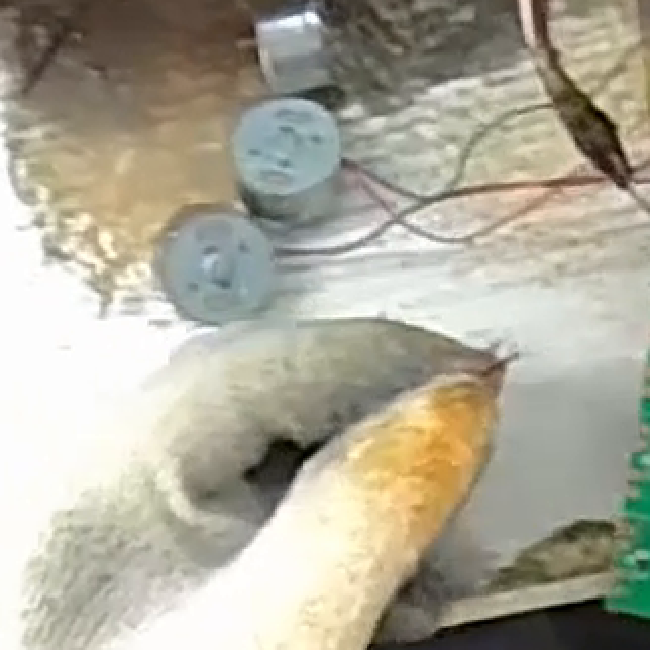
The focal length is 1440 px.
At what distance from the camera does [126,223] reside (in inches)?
12.59

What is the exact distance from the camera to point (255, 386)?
24.2 cm

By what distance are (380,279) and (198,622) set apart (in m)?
0.110

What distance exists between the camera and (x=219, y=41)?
12.42 inches

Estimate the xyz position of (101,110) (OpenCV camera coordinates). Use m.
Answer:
(-0.050, -0.048, 0.319)

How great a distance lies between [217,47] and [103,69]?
26mm

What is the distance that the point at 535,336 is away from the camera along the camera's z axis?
12.13 inches

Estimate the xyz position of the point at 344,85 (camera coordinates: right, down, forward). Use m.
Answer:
(0.004, -0.052, 0.312)

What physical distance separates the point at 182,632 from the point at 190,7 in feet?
0.488

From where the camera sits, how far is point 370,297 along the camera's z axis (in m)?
0.312

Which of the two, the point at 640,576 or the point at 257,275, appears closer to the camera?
the point at 640,576

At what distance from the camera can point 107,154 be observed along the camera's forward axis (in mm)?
319

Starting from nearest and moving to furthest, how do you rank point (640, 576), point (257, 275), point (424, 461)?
point (424, 461) → point (640, 576) → point (257, 275)

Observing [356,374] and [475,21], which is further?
[475,21]

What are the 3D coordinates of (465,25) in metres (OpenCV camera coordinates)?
(0.030, -0.065, 0.309)

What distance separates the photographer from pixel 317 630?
219mm

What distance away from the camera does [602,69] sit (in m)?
0.306

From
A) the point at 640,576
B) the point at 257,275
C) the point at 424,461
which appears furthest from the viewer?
the point at 257,275

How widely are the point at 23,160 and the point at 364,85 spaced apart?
0.078 m

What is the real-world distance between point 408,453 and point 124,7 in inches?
5.44

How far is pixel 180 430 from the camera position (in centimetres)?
24.0

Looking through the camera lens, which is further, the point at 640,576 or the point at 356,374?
the point at 640,576

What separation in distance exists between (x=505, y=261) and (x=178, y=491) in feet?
0.332
